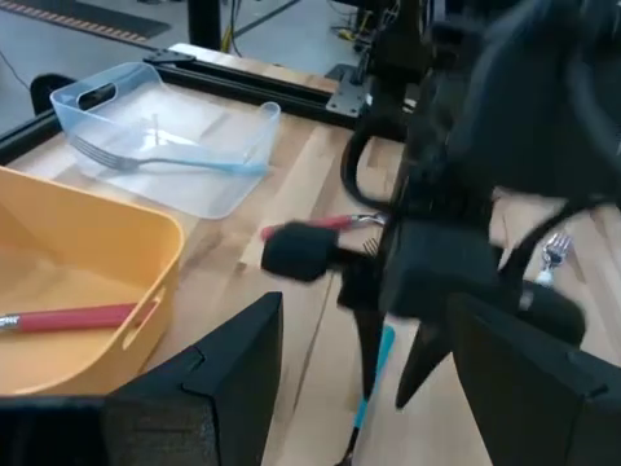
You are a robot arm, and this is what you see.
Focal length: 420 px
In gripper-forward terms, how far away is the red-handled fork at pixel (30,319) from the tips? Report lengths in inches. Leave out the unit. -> 6.1
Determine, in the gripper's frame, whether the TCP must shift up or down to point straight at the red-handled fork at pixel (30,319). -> down
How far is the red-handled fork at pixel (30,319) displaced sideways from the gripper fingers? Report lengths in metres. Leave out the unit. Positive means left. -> 0.219
